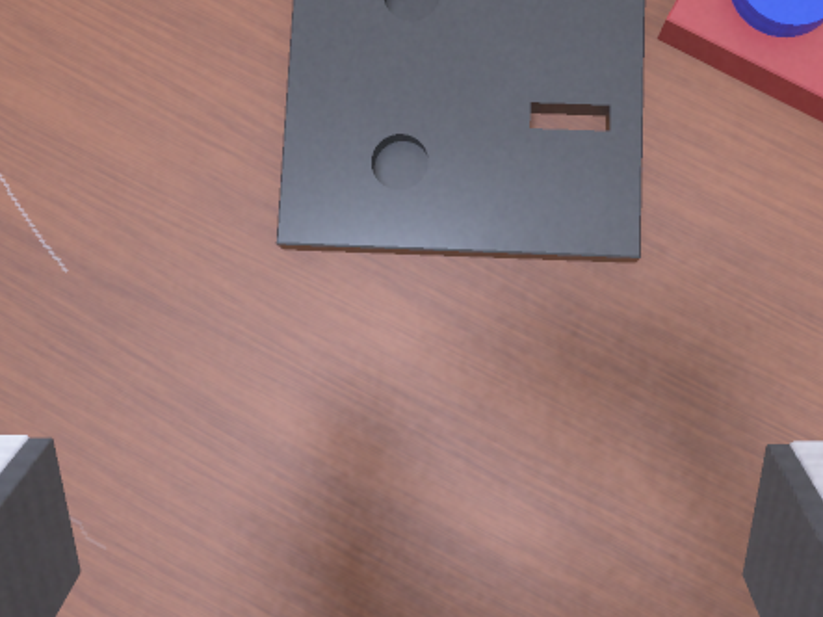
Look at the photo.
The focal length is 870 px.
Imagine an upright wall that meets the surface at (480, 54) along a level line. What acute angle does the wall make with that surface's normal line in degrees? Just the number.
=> 0
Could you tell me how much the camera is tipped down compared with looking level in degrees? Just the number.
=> 82
